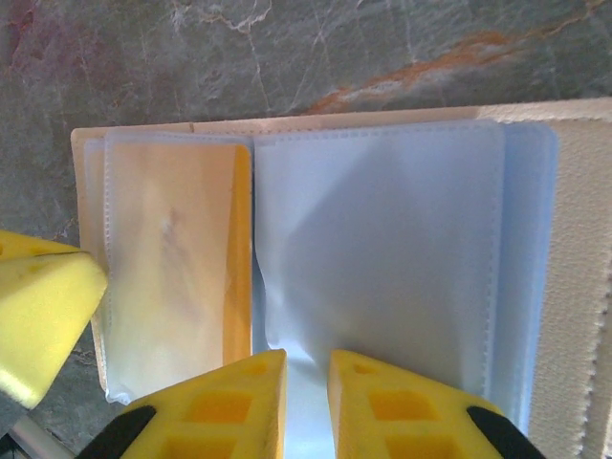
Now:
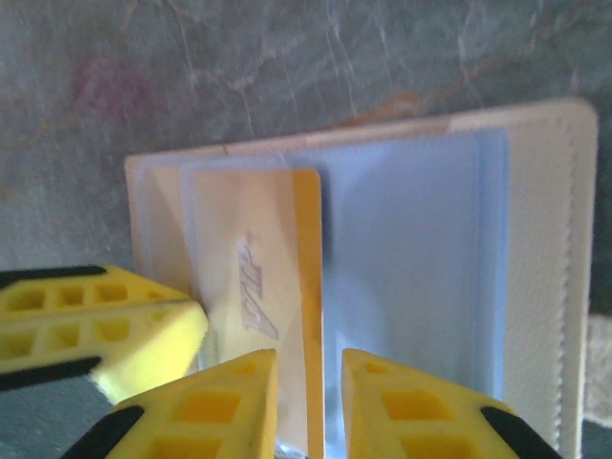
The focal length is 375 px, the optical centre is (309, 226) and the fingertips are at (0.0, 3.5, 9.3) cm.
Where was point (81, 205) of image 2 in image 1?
[27, 181]
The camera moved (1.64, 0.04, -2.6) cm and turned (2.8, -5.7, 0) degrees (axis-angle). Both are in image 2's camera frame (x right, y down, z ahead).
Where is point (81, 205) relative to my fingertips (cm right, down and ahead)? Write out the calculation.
Match in image 1: (27, 181)
Lens distortion: small
Corrected for the turn = (27, 181) rotated by (-2.8, 5.7, 0) degrees = (83, 202)
Shift in y = 202 - 205 = -3 px, too small to triangulate
Depth ≈ 21.1 cm
Right of the camera ≈ -13.0 cm
Down from the camera ≈ -1.2 cm
From the fingertips = (right, down, depth) - fingertips = (-13.0, -1.2, 21.1) - (0.0, 3.5, 9.3) = (-13.0, -4.7, 11.8) cm
Between the fingers? no
